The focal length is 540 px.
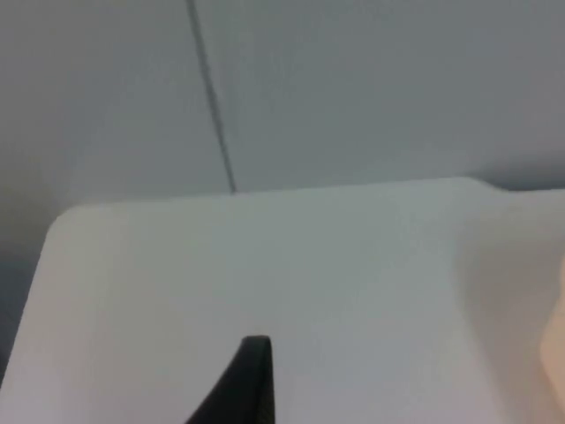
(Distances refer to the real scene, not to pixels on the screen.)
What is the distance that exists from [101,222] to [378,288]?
1.083 feet

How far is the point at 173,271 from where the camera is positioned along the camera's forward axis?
58.6 cm

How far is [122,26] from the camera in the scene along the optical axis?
1.558 feet

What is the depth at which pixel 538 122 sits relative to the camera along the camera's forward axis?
571 mm

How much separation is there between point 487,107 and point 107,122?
39.0 centimetres

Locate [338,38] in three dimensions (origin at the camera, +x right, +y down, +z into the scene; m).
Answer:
(0.047, -0.165, 0.489)

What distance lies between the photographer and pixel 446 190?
2.042 feet

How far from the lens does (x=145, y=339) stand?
53.8 cm

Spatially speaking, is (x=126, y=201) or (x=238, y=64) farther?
(x=126, y=201)

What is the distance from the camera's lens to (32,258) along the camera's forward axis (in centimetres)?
74.4

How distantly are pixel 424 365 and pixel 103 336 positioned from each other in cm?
31.2

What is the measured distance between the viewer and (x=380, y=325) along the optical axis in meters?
0.525

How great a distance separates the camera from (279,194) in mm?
642

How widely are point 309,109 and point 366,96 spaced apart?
0.059 metres

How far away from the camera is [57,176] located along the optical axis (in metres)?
0.624

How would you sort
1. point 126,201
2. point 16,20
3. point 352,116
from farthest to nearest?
point 126,201 → point 352,116 → point 16,20

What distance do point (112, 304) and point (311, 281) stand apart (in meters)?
0.208

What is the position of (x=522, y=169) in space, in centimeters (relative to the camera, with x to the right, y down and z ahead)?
(27.1, -6.0, 62.7)

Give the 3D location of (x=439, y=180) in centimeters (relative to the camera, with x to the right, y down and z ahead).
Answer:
(17.8, -4.8, 63.3)

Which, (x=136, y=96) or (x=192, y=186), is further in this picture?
(x=192, y=186)

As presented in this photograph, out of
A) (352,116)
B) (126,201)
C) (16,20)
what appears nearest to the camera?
(16,20)

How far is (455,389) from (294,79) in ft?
1.054

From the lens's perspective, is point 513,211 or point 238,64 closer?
point 238,64
